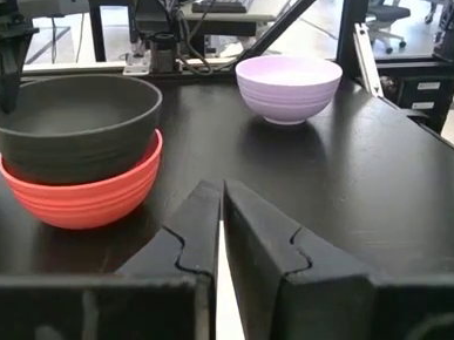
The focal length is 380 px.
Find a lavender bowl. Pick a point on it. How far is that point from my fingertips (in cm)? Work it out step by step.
Where the fingertips would meet: pixel (221, 199), depth ≈ 11.0 cm
Lavender bowl: pixel (296, 75), depth ≈ 60.9 cm
Forward = object depth − fingertip depth = 60.9 − 11.0 = 49.9 cm
Right of the fingertips ≈ 16.7 cm
Down from the fingertips ≈ -11.1 cm
Total distance = √(forward² + right² + down²) = √(49.9² + 16.7² + (-11.1)²) = 53.8 cm
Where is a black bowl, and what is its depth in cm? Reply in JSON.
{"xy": [72, 138], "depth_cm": 27.8}
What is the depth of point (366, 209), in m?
0.386
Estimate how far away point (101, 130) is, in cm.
28.1
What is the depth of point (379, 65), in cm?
77.0
